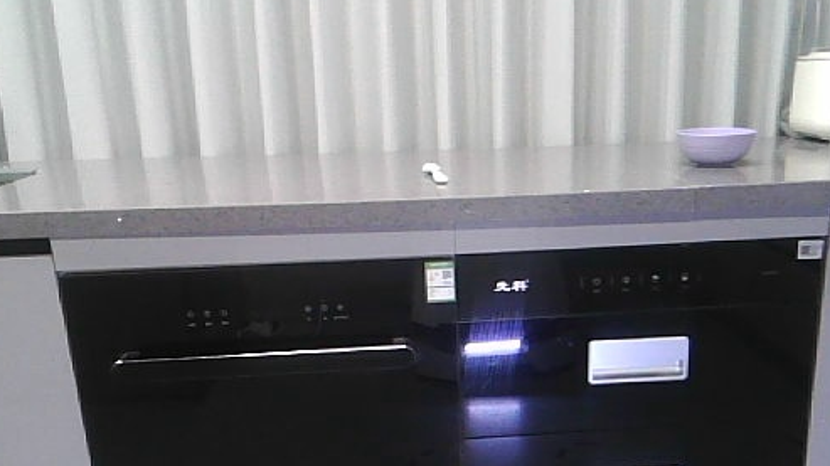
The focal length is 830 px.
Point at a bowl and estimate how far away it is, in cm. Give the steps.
Location: (707, 143)
Edges: (681, 146), (750, 146)
Apparent span = 750 - 681 = 69 px
True span ~ 11.1 cm
Distance from the camera = focal length * true span / apparent span = 830 * 11.1 / 69 = 133.5 cm
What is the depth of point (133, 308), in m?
1.235
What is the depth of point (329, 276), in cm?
125.3
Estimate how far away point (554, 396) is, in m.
1.327
